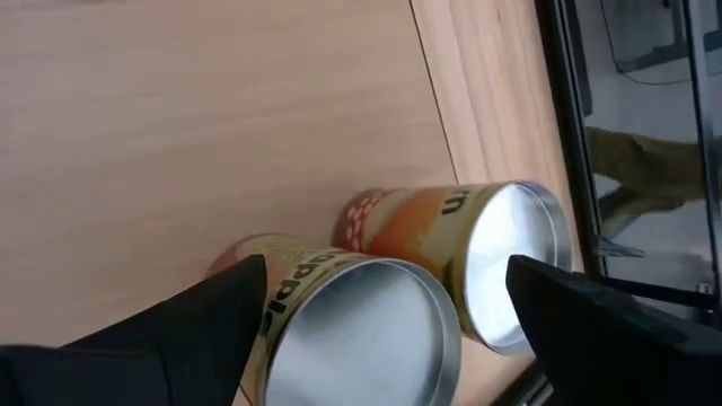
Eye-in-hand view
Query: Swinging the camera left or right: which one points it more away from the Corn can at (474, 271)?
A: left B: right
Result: A: left
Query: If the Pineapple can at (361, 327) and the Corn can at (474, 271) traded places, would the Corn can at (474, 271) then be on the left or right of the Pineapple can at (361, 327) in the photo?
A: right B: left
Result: B: left
